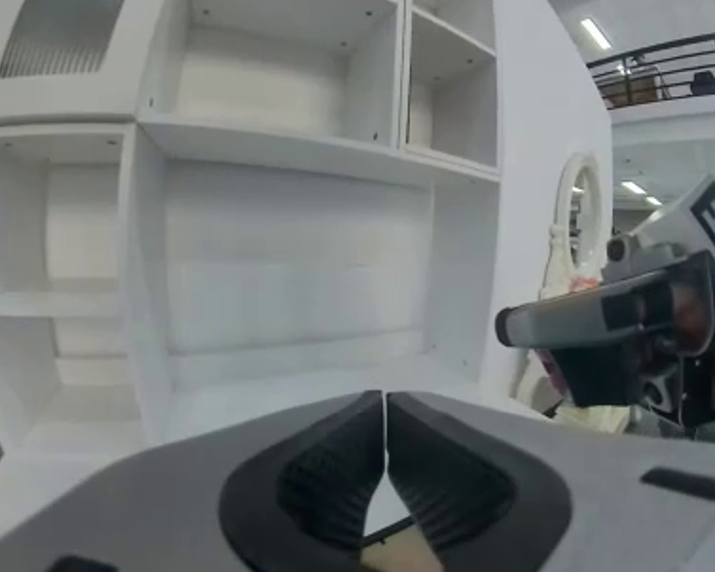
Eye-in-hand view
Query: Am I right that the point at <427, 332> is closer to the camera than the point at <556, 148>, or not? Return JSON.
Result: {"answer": true}
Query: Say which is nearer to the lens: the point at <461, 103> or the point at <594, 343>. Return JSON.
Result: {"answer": "point at <594, 343>"}
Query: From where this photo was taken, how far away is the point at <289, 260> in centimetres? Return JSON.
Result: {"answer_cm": 68.1}
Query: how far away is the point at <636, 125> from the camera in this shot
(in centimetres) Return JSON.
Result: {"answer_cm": 228.3}
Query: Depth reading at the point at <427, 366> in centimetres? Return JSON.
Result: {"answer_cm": 80.5}
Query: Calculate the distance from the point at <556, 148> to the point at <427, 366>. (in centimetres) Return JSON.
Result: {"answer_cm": 117.8}
